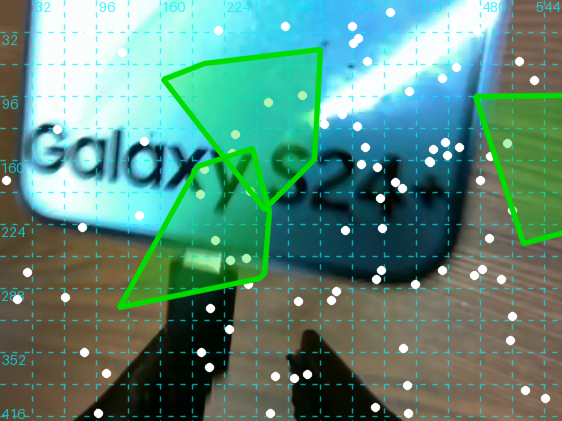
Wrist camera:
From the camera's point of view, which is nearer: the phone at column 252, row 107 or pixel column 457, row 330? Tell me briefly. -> It's the phone at column 252, row 107.
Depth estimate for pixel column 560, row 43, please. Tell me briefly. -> Estimated at 24.3 centimeters.
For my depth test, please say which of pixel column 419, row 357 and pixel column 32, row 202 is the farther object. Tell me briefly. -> Pixel column 419, row 357, I'd say.
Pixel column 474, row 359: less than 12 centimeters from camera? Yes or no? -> no
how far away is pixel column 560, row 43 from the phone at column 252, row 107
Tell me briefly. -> Somewhere around 27.0 centimeters.
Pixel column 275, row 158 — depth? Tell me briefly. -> It's about 5.4 centimeters away.
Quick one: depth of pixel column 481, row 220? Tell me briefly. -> Pixel column 481, row 220 sits about 22.9 centimeters away.
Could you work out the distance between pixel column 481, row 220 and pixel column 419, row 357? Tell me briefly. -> That's roughly 8.6 centimeters.
